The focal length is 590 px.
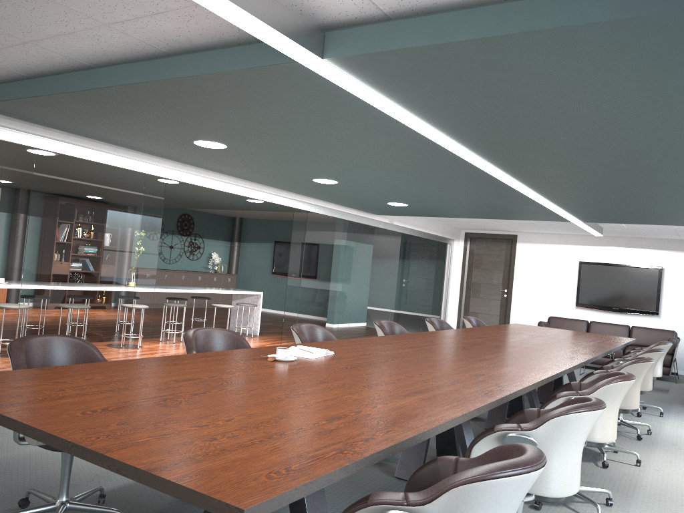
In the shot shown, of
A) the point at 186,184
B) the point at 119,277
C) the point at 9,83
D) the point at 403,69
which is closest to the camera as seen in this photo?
the point at 403,69

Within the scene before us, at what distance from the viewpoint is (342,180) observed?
5.73 metres

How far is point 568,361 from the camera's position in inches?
156

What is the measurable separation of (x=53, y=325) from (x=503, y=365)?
3483 millimetres

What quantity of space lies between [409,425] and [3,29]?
8.88ft

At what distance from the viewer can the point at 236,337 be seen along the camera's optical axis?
3491 mm

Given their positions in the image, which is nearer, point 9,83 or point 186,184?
point 9,83

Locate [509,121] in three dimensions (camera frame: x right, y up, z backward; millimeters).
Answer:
(876, 708, -3103)

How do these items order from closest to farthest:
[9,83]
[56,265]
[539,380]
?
[539,380]
[9,83]
[56,265]

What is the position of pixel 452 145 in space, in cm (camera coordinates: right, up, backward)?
(70, 70, -373)

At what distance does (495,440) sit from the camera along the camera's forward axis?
2263 millimetres

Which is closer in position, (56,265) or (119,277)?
(56,265)

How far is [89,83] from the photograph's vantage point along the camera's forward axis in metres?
3.28

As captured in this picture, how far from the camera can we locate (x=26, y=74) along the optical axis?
3660 mm

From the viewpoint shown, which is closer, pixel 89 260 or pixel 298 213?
pixel 89 260

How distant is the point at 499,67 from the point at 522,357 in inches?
88.3

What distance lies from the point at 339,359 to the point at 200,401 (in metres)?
1.25

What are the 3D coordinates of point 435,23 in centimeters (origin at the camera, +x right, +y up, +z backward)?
(34, 86, -218)

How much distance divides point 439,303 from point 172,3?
9.47 m

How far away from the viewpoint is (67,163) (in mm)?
4729

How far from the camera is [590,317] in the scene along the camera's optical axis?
10.4 metres

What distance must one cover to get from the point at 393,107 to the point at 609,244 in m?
8.56

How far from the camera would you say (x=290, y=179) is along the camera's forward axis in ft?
19.6
